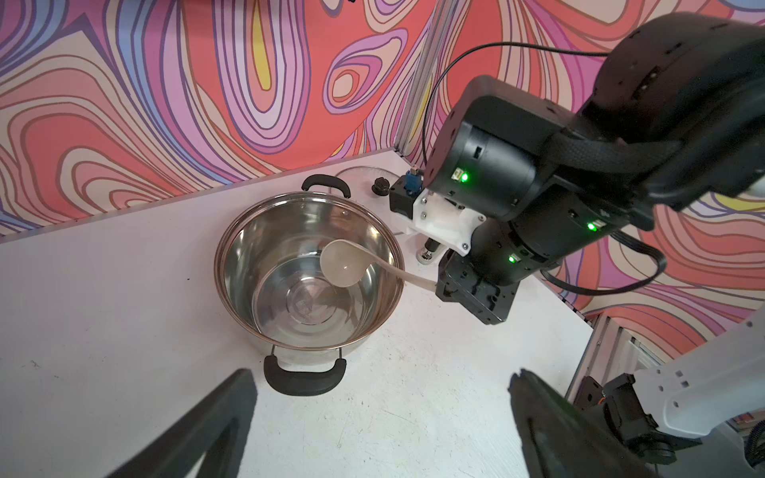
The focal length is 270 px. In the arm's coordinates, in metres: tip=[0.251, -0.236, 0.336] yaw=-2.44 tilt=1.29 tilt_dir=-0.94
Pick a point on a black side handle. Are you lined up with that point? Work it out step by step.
Black side handle: at (322, 180)
Going straight down, the gripper lands: below the image
Offset right in the image ≈ -0.064 m
Offset up in the image ≈ 0.383 m
Image right, in the arm's axes = (cos(yaw), sin(yaw)) = (cos(-2.44), sin(-2.44)) = (-0.764, -0.645)
Image up, in the arm's axes = (-sin(yaw), cos(yaw)) = (0.645, -0.764)
Move = offset right × image right + offset up × image up = -0.064 × (-0.764, -0.645) + 0.383 × (0.645, -0.764) = (0.296, -0.251) m
Goal = tip + move = (0.251, -0.236) + (0.296, -0.251) = (0.547, -0.487) m
Length of the move = √(0.296² + (-0.251)²) = 0.388 m
Lined up (within 0.02 m)? 0.388 ≥ 0.02, so no
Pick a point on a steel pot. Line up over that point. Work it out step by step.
Steel pot: at (309, 319)
Going straight down, the gripper lands: below the image
Offset right in the image ≈ -0.040 m
Offset up in the image ≈ 0.194 m
Image right, in the arm's axes = (cos(yaw), sin(yaw)) = (cos(-2.44), sin(-2.44)) = (-0.764, -0.645)
Image up, in the arm's axes = (-sin(yaw), cos(yaw)) = (0.645, -0.764)
Move = offset right × image right + offset up × image up = -0.040 × (-0.764, -0.645) + 0.194 × (0.645, -0.764) = (0.156, -0.122) m
Goal = tip + move = (0.251, -0.236) + (0.156, -0.122) = (0.407, -0.358) m
Length of the move = √(0.156² + (-0.122)²) = 0.198 m
Lined up before moving (within 0.02 m)? 0.198 ≥ 0.02, so no
